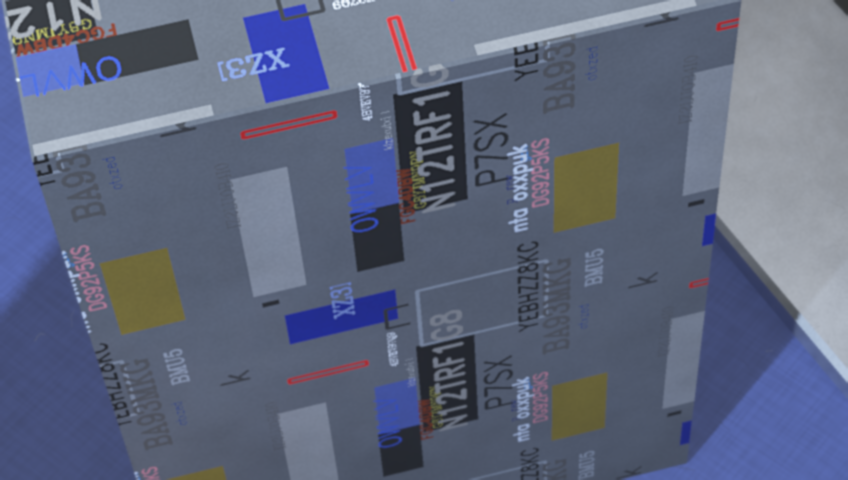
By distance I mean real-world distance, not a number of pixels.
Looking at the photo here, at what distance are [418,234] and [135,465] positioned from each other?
0.367ft

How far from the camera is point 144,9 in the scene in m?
0.494

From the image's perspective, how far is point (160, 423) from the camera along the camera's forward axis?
0.576m

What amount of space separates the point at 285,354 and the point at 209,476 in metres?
0.059

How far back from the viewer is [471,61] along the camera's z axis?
483 millimetres

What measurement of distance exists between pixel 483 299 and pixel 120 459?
16.7 centimetres

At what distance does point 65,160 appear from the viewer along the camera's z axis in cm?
47.6

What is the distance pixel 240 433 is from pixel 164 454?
0.021 metres

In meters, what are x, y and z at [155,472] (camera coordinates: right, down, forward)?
(-0.071, 0.062, 0.596)

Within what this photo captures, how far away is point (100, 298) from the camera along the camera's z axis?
0.522 meters

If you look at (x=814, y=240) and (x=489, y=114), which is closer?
(x=489, y=114)

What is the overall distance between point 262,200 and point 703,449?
0.220m

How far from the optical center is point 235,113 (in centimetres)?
47.8

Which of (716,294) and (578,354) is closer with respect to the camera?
(578,354)

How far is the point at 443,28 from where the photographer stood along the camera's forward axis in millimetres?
488

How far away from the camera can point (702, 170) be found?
1.776ft

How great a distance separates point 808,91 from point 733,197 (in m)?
0.049

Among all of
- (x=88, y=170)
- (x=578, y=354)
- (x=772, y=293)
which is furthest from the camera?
(x=772, y=293)

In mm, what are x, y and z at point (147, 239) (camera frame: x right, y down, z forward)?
(-63, 0, 507)

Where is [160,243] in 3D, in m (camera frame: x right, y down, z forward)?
(-0.060, 0.001, 0.510)

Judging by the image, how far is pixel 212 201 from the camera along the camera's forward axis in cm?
50.2

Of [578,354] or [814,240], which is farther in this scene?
[814,240]

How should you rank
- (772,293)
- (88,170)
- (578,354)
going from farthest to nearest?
(772,293)
(578,354)
(88,170)
